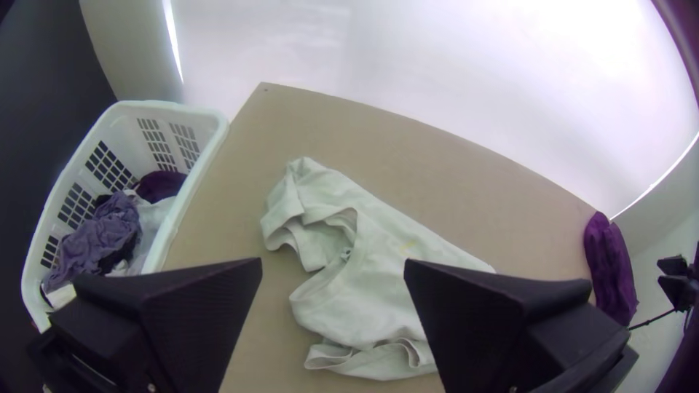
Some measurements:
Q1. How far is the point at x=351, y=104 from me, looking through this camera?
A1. 476 millimeters

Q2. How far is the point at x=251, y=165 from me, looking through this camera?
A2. 378 millimeters

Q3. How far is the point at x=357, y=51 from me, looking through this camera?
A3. 486 millimeters

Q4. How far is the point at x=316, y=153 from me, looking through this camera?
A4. 404 millimeters

